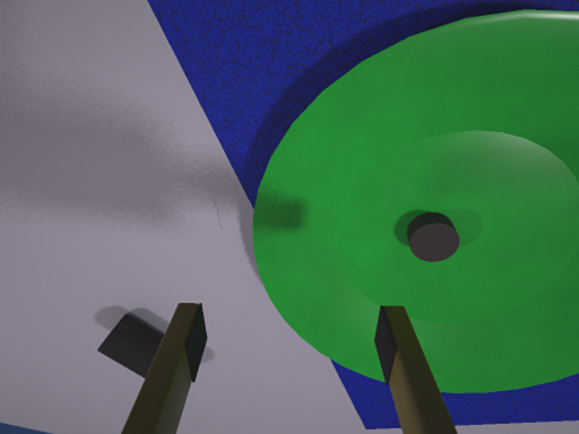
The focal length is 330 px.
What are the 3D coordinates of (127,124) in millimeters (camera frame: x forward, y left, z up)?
(189, 94, 54)

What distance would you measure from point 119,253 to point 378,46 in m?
0.219

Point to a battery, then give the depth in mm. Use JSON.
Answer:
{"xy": [131, 345], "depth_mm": 253}

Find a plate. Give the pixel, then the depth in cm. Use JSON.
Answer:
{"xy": [460, 158], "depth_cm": 16.2}

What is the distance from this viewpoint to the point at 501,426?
0.869ft

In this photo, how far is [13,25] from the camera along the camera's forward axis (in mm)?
172

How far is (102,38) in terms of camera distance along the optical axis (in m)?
0.168

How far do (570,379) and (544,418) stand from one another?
0.161ft

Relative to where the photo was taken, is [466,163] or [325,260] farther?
[325,260]

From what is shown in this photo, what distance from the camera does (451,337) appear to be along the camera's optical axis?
216 mm

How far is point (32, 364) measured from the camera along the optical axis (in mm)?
347

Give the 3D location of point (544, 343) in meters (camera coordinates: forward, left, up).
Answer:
(0.198, -0.155, -0.077)

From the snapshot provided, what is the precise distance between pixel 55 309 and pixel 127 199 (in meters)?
0.156

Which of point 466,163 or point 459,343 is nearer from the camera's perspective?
point 466,163

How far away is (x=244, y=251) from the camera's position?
0.221 m

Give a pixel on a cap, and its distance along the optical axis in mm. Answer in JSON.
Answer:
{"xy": [432, 237], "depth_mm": 173}

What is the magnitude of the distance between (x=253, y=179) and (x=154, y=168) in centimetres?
6.3

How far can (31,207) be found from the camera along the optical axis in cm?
23.5

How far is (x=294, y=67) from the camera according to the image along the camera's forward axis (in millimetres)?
158

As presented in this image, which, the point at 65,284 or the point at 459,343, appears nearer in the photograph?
the point at 459,343
